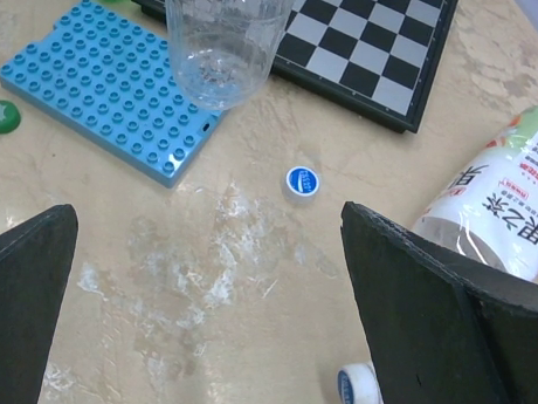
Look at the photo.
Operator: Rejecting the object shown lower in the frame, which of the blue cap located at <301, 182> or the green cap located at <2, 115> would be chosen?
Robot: the green cap
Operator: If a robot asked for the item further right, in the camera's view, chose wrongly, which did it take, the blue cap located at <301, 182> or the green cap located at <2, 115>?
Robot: the green cap
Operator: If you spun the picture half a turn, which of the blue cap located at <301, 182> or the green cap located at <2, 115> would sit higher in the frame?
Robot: the blue cap
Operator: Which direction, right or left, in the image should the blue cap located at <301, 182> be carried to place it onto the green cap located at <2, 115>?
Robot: left
